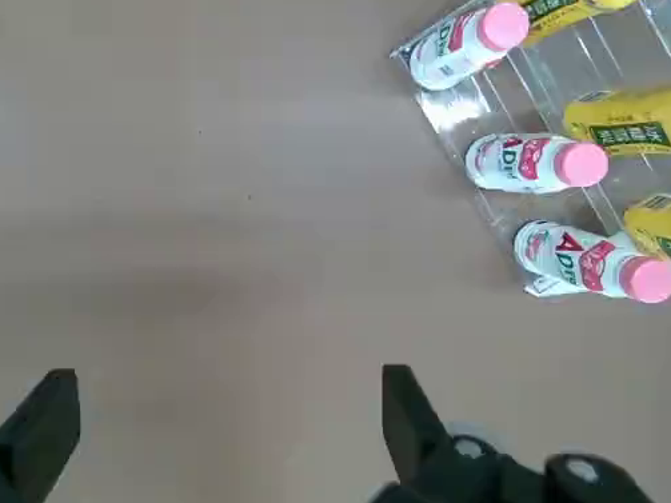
Which of the bottle @ (x=520, y=163) or the pink cap @ (x=503, y=27) would a wiper moving downward from the image's top border reach sooner?
1: the pink cap 2: the bottle
1

With pixel rows counted downward from the top edge, which has the smaller row number, the pink cap @ (x=503, y=27) or the bottle @ (x=520, y=163)?
1: the pink cap 2: the bottle
1

